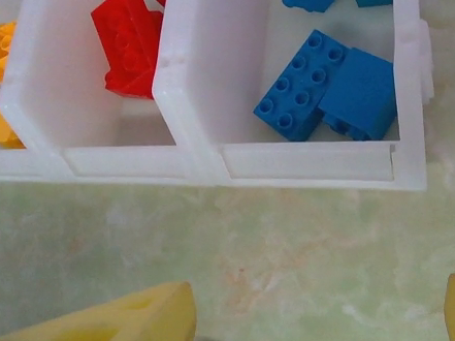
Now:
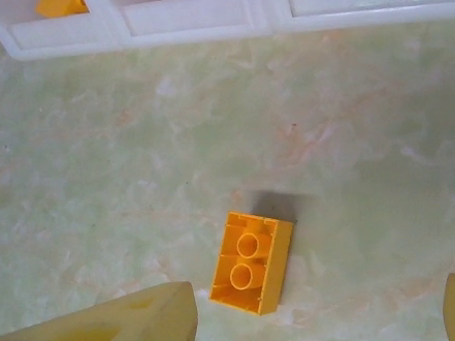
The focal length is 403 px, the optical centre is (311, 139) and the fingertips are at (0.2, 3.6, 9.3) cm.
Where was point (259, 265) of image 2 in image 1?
out of view
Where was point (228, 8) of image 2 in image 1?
[167, 163]
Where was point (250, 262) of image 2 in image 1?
out of view
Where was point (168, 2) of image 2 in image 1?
[110, 150]
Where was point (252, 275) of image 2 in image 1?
out of view
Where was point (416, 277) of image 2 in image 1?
out of view
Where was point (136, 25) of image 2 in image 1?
[79, 165]
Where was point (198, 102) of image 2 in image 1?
[149, 237]
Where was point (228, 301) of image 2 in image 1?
out of view
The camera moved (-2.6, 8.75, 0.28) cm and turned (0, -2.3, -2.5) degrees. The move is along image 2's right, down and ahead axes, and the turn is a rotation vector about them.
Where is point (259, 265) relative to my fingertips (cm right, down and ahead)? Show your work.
In image 1: out of view, so can't triangulate
Depth ≈ 21.1 cm
Right of the camera = (x - centre x) * depth / focal length = (259 - 311) * 21.1 / 403 = -2.7 cm
Down from the camera = (y - centre y) * depth / focal length = (265 - 139) * 21.1 / 403 = 6.6 cm
From the fingertips = (right, down, depth) - fingertips = (-2.7, 6.6, 21.1) - (0.2, 3.6, 9.3) = (-2.9, 3.0, 11.8) cm
Would the fingertips close on that exact spot? no
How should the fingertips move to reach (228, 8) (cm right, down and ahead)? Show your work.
In image 1: (167, 163)
Lens distortion: small
With the camera's turn undone = (167, 163) rotated by (0, 2.3, 2.5) degrees = (184, 157)
Parallax in y = 157 - 8 = 149 px
Pixels from centre = 157 - 139 = 18 px
Depth = (focal length * move down - pixels from centre * move ahead) / parallax = (403 * 8.75 - 18 * 0.28) / 149 = (3526.25 - 5.04) / 149 = 3521.21 / 149 = 23.6 cm
Right of the camera = (x - centre x) * depth / focal length = (228 - 311) * 23.6 / 403 = -4.9 cm
Down from the camera = (y - centre y) * depth / focal length = (8 - 139) * 23.6 / 403 = -7.7 cm
From the fingertips = (right, down, depth) - fingertips = (-4.9, -7.7, 23.6) - (0.2, 3.6, 9.3) = (-5.1, -11.3, 14.3) cm
Would the fingertips close on that exact spot? no
